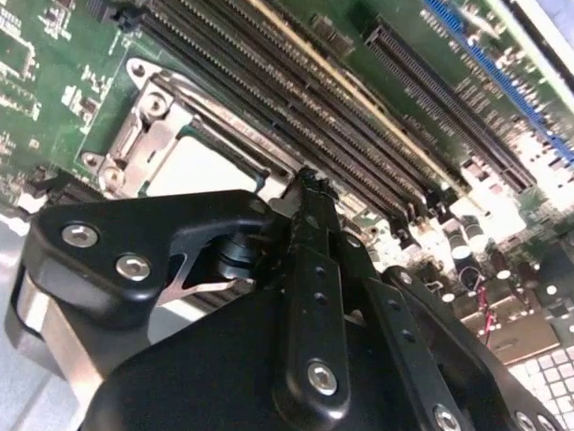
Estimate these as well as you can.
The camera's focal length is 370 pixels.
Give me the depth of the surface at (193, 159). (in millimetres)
The surface at (193, 159) sits about 158 mm away.
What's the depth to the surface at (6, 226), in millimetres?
195 mm, roughly.
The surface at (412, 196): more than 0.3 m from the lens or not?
no
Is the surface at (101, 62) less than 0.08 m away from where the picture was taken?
no
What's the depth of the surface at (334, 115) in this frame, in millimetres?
143 mm or so.
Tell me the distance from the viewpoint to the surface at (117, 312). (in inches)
The surface at (117, 312) sits about 2.6 in away.
